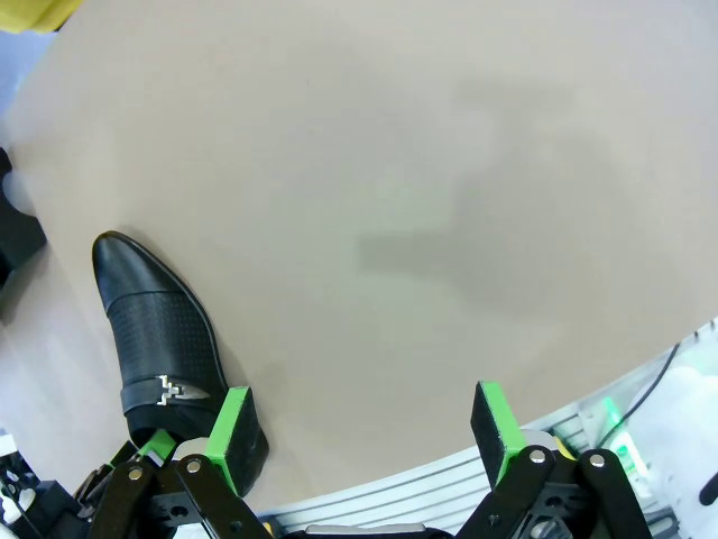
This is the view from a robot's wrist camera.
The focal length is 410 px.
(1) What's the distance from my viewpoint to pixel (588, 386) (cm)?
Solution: From where the picture was taken, pixel (588, 386) is about 30.7 centimetres away.
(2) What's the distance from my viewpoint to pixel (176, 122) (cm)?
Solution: From where the picture was taken, pixel (176, 122) is about 31.2 centimetres away.
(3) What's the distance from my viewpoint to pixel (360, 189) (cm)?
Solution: From where the picture was taken, pixel (360, 189) is about 30.0 centimetres away.
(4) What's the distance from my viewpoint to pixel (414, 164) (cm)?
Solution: From where the picture was taken, pixel (414, 164) is about 28.8 centimetres away.
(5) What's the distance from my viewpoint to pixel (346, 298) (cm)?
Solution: From where the picture was taken, pixel (346, 298) is about 32.6 centimetres away.
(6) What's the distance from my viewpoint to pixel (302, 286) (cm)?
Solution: From where the picture was taken, pixel (302, 286) is about 33.0 centimetres away.
